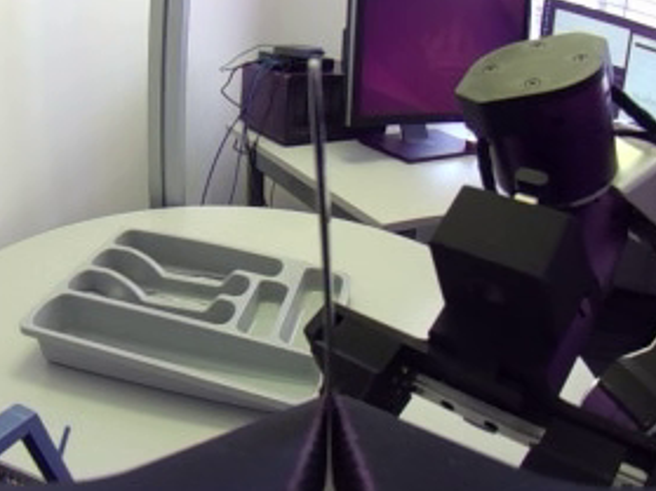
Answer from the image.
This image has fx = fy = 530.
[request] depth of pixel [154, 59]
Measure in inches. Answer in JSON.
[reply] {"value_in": 35}
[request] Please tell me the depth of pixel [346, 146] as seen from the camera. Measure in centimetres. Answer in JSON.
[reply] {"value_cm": 147}
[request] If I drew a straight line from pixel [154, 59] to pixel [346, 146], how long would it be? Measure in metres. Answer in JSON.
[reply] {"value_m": 0.69}
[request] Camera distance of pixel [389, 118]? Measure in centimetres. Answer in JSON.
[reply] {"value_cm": 132}
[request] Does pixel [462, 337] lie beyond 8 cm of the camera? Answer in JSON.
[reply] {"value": true}
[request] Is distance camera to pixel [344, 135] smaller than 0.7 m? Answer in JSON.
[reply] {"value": false}
